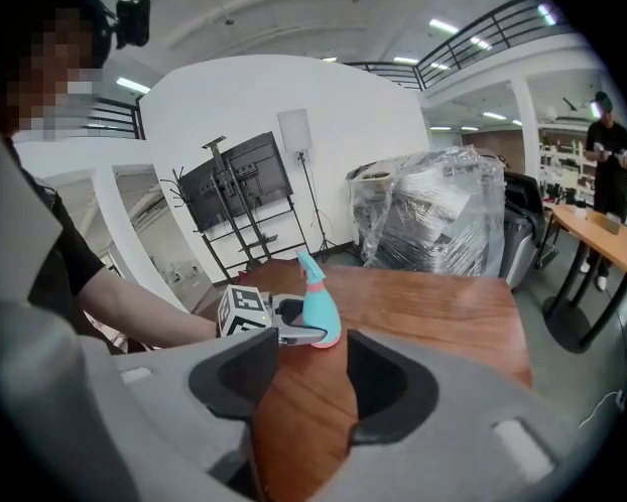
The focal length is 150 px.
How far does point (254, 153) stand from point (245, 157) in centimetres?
9.6

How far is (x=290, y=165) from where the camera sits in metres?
1.445

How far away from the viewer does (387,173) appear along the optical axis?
17.84 inches

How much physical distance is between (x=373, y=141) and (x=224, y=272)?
7.538 feet

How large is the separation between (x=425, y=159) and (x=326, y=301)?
527 mm

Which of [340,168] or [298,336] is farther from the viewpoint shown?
[340,168]

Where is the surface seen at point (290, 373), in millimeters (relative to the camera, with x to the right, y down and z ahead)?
(-47, 254, 263)

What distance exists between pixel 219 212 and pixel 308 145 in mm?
1115

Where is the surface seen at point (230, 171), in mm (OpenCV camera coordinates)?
(-776, -742, 1231)

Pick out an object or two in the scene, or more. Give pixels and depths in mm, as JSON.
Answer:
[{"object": "bottle", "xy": [320, 306], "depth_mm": 267}]

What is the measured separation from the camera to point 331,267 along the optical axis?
0.569 metres

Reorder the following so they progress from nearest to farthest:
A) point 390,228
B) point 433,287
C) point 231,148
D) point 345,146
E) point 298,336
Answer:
point 298,336 → point 433,287 → point 390,228 → point 231,148 → point 345,146

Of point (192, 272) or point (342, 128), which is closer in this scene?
point (342, 128)

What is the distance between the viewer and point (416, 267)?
523 millimetres

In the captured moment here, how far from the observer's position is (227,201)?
1.374 metres

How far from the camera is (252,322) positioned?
0.646 feet

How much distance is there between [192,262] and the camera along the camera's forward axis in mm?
3255

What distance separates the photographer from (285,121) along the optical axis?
3.627 feet
